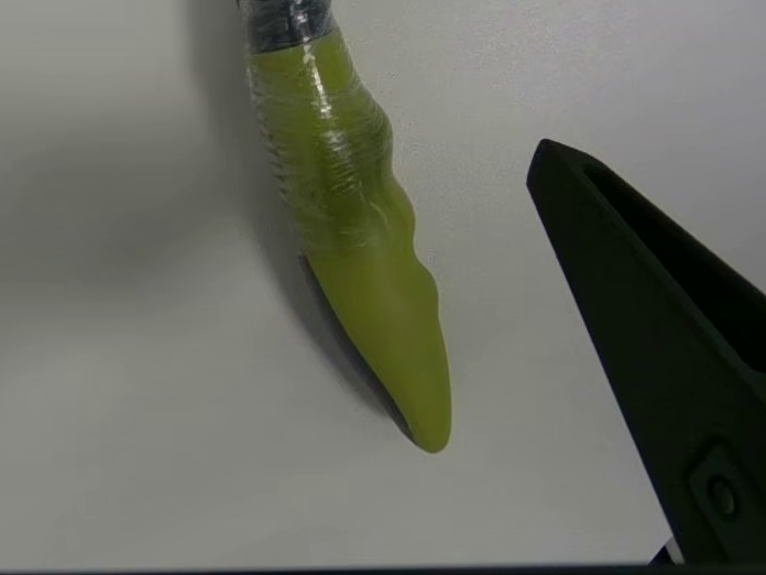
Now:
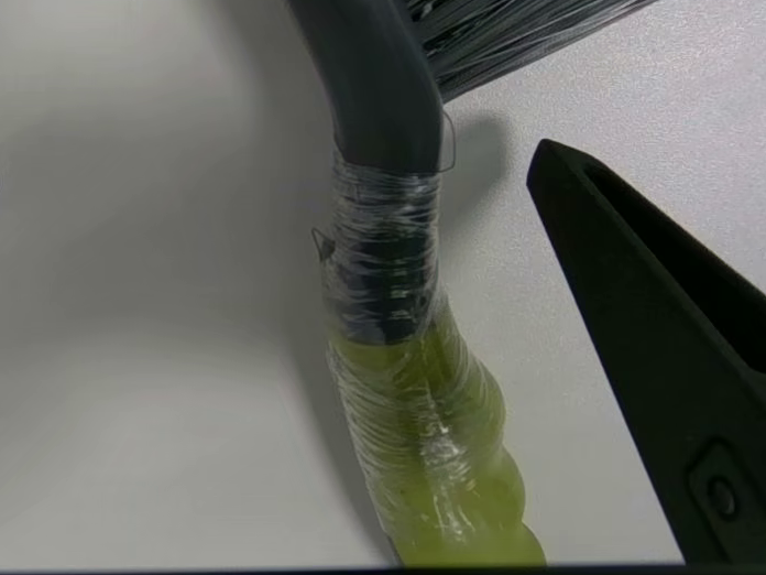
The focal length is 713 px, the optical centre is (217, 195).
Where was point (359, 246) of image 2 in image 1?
out of view
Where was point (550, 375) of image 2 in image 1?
[433, 138]
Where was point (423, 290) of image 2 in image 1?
[318, 3]
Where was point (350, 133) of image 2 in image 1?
out of view
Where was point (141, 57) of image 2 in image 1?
out of view
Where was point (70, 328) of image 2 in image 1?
[26, 115]
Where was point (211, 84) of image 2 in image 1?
out of view
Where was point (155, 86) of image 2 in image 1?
out of view
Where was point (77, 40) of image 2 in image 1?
out of view
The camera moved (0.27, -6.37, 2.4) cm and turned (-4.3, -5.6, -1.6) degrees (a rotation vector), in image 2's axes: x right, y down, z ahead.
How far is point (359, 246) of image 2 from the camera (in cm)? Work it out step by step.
Same point in image 1: out of view, so can't triangulate
Estimated depth ≈ 11.3 cm
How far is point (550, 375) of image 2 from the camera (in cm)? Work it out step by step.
Same point in image 1: (433, 138)
Lens distortion: small
With the camera's turn undone = (433, 138) rotated by (4.3, 5.6, 1.6) degrees = (516, 88)
Shift in y = 88 − 375 = -287 px
Pixels from centre = 88 − 195 = -107 px
Depth = (focal length × move down − pixels from centre × move ahead) / shift = (713 × (-6.37) − (-107) × 2.4) / (-287) = (-4541.81 − (-256.8)) / (-287) = -4285.01 / (-287) = 14.9 cm
